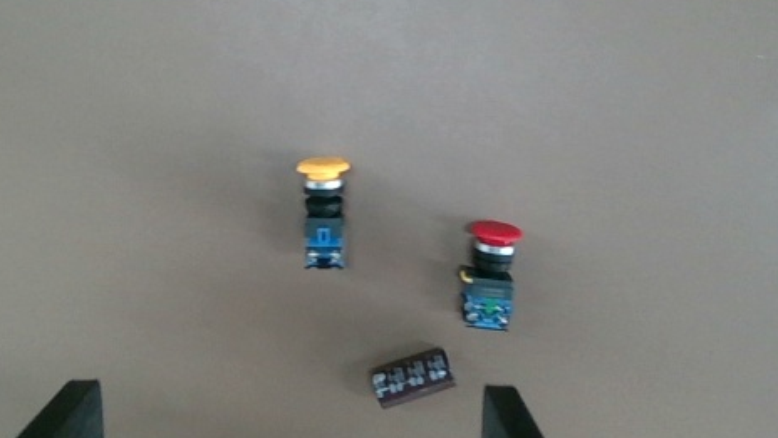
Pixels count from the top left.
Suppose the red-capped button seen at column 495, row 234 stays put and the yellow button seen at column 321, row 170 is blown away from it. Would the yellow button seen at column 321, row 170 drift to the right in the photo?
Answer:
no
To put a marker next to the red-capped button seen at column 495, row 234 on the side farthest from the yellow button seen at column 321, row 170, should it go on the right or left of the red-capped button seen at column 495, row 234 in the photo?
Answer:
right
